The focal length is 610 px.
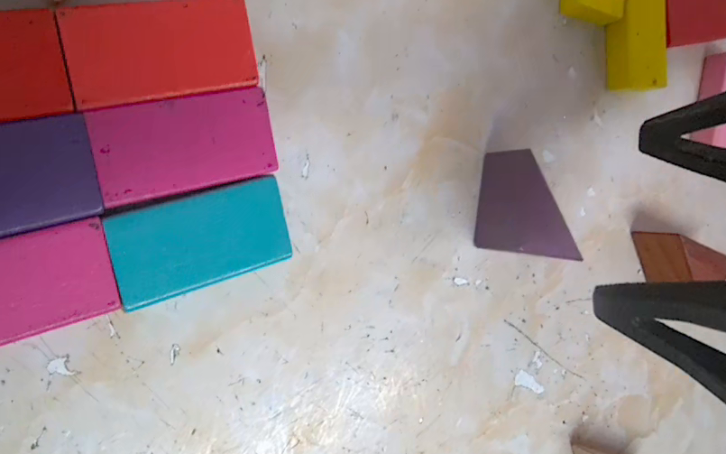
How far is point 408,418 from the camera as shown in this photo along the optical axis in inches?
10.53

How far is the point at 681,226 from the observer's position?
0.364 meters

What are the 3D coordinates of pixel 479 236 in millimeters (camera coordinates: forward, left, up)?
(279, -53, -4)

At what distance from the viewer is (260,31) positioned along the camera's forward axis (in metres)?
0.226

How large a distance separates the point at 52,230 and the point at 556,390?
9.76 inches

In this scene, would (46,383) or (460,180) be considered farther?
(460,180)

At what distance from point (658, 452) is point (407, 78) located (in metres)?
0.260

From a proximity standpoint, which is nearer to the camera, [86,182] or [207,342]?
[86,182]

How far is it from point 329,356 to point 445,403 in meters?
0.066

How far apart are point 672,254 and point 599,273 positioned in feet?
0.126

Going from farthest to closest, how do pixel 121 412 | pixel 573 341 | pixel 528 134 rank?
pixel 573 341 → pixel 528 134 → pixel 121 412

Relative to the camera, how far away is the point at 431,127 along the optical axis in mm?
268

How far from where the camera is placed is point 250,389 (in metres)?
0.229

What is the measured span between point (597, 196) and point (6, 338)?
278 mm

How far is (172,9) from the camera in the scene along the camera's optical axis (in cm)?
19.6

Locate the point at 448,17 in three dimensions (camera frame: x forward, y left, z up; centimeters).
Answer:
(27.1, -3.8, 8.7)

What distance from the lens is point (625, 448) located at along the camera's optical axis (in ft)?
1.128

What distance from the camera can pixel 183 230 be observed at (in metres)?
0.200

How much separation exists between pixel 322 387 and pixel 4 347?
11.5cm

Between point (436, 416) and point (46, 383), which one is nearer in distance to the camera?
point (46, 383)

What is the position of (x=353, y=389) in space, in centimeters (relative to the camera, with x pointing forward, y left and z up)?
(25.2, 0.4, -6.3)

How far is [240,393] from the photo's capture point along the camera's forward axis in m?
0.227

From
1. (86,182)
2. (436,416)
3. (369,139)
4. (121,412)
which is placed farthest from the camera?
(436,416)
